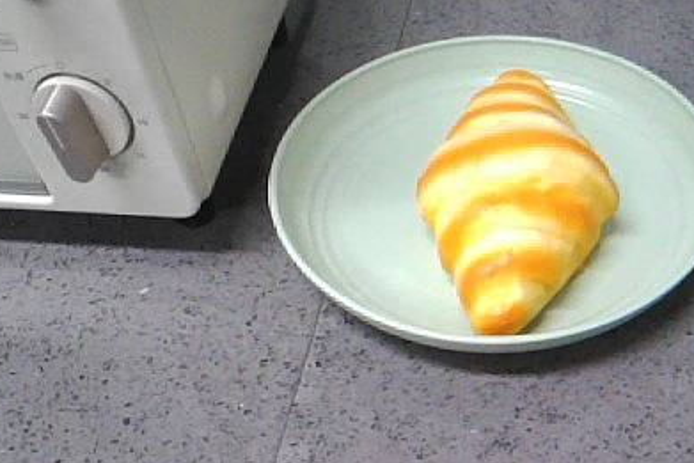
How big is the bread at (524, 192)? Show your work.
Real size: about 7.5 cm
Endpoints: (440, 254), (590, 144)
Size in pixels = sqrt((590 - 440)^2 + (254 - 144)^2) = 186 px
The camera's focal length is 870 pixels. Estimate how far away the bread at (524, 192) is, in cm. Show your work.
Depth = focal length * real size / size in pixels = 870 * 7.5 / 186 = 35.1 cm
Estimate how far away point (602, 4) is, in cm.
50.5
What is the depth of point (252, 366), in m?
0.354
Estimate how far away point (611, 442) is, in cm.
32.5
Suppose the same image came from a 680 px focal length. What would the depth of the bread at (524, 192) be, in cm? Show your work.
Depth = focal length * real size / size in pixels = 680 * 7.5 / 186 = 27.4 cm
